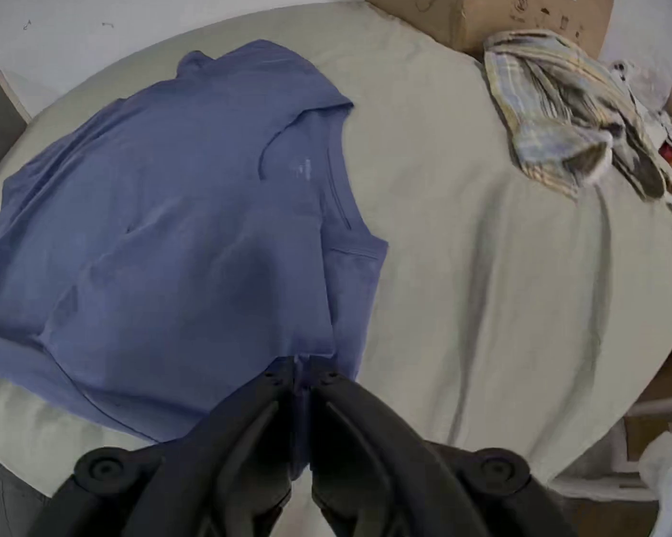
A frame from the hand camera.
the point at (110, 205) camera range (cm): 21
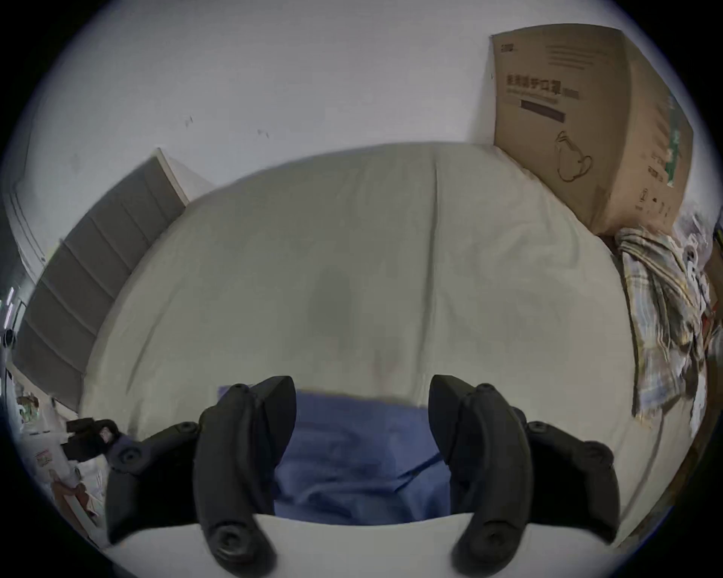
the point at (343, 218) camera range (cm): 38
